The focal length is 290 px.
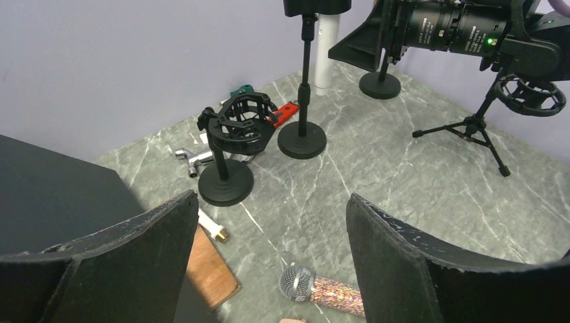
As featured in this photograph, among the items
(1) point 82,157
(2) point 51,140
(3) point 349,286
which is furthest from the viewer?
(1) point 82,157

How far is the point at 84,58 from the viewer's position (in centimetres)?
51.4

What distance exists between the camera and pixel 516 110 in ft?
1.46

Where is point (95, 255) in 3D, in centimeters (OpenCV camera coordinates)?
(-4.4, 2.2, 6.8)

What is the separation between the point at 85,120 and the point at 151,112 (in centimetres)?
12.8

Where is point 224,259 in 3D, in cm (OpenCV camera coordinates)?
(-9.9, 16.1, 48.5)

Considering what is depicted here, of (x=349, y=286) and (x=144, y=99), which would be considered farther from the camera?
(x=144, y=99)

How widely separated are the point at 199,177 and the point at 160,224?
0.51 metres

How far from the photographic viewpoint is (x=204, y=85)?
27.37 inches

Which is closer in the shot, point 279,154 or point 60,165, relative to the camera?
point 60,165

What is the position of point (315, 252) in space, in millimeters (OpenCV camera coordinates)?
(53, 150, 492)

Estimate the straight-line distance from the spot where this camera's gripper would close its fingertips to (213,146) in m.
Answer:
0.34

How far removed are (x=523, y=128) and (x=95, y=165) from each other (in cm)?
92.3

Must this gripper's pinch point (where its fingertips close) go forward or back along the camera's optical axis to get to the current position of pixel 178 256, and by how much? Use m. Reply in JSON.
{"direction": "back", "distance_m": 0.030}

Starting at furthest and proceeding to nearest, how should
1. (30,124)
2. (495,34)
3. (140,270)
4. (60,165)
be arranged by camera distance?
1. (30,124)
2. (60,165)
3. (495,34)
4. (140,270)

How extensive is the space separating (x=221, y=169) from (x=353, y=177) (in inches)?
10.35

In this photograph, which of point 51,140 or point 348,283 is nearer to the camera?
point 348,283

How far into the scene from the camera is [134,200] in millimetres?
526

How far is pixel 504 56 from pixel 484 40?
2.8cm

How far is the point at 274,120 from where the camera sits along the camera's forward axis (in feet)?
1.50

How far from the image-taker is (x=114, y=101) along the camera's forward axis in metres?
0.59

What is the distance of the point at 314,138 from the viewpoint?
644mm

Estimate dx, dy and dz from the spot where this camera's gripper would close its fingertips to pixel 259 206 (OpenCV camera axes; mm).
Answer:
(-41, 65, 401)

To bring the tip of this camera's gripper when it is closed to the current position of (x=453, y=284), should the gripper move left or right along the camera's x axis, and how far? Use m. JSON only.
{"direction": "right", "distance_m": 0.040}

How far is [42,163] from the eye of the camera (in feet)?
1.37

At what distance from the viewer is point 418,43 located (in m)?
0.36

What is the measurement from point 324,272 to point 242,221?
0.556ft
